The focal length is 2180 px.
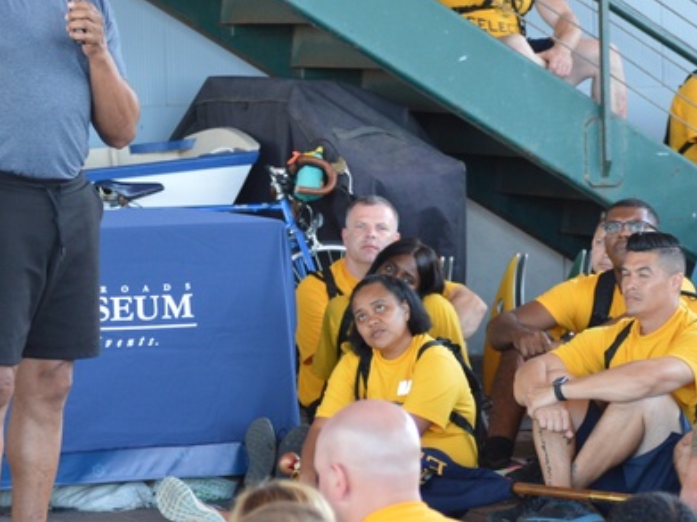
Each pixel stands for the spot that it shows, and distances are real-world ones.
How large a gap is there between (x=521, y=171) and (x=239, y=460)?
358cm

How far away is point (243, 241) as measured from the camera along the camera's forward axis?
903 centimetres

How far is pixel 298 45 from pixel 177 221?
9.75 ft

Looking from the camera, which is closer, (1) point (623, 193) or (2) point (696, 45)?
(1) point (623, 193)

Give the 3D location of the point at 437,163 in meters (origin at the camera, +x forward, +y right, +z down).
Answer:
(11.16, 0.46, -0.50)

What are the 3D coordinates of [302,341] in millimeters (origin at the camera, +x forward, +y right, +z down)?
(9824, -207, 360)

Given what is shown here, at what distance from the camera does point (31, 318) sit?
6.84 m

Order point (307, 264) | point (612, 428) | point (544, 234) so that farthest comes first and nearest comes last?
point (544, 234) → point (307, 264) → point (612, 428)

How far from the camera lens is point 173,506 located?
8.51 meters

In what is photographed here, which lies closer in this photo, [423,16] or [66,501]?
[66,501]

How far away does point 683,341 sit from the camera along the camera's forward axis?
8522mm

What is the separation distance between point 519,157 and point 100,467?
396 cm

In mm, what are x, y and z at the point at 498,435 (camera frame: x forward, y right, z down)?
(9604, 659, 771)

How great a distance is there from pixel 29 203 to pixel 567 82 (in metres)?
4.98

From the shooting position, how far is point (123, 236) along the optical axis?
29.1 ft

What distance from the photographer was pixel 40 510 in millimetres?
6984

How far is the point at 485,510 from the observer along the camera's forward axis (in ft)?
28.7

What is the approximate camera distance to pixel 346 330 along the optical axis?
9.21 meters

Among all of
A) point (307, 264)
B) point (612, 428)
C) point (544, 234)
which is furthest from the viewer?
point (544, 234)

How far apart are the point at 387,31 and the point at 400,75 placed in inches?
8.9

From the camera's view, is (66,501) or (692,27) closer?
(66,501)

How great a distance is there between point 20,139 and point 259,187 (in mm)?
4493

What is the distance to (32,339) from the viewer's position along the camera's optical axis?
6.91 metres
